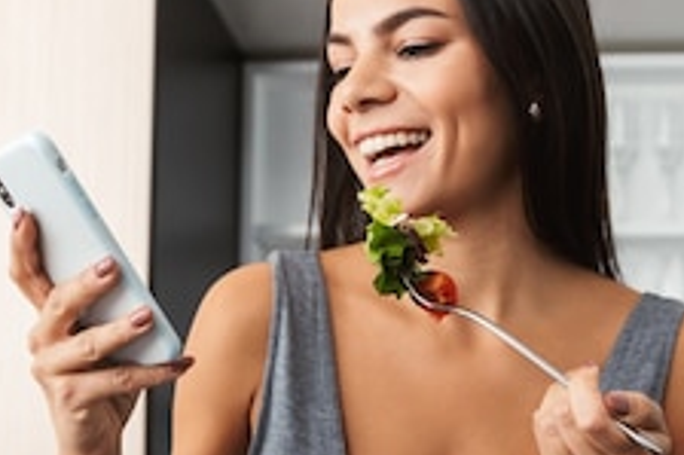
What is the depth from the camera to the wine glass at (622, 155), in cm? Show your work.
Edge pixels: (624, 98), (624, 213)
Real size across the line of sight ≈ 19.2 cm
Size in the image = 213 - 98 = 115 px
Focal length ≈ 1390 px
Distance from the camera = focal length * real size / size in the image = 1390 * 19.2 / 115 = 232.1 cm
